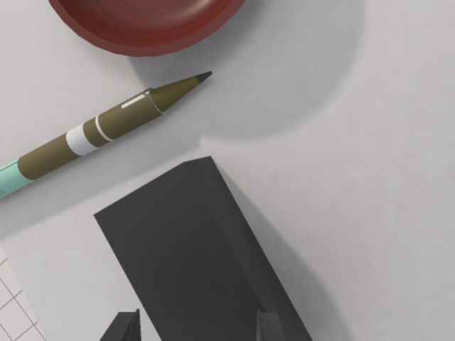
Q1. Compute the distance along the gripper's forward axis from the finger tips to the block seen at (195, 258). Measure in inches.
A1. 0.4in.

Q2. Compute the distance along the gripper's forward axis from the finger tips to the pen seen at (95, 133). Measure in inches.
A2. 1.6in.

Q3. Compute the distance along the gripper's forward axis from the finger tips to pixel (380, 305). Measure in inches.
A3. 0.9in.

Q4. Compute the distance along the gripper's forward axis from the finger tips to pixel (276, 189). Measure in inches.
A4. 1.4in.

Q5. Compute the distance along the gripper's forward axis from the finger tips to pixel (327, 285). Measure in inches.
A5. 1.1in.

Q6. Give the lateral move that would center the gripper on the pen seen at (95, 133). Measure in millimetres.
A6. Left: 39mm.

